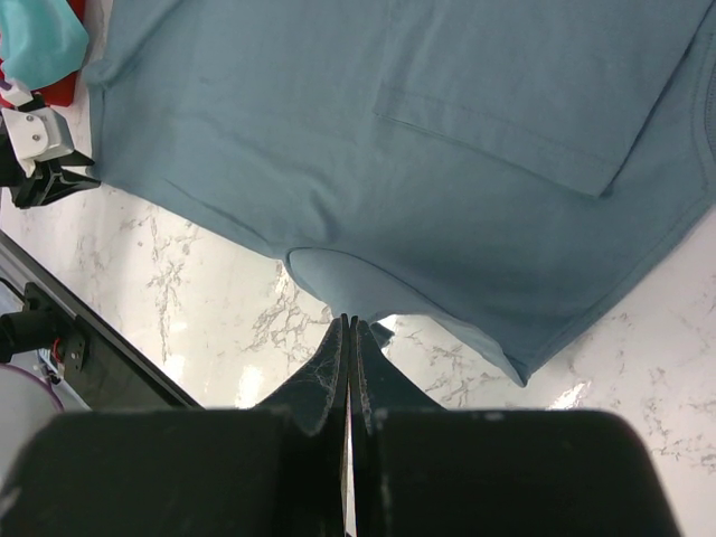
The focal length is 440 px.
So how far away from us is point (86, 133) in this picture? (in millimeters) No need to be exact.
It's 606 mm away.
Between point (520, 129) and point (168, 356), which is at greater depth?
Point (168, 356).
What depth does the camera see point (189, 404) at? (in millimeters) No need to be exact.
Maybe 532 mm.
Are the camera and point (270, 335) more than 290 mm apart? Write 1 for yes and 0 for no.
1
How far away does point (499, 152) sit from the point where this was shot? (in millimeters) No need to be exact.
I'd estimate 314 mm.
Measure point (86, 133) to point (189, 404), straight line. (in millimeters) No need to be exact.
Just about 402 mm.
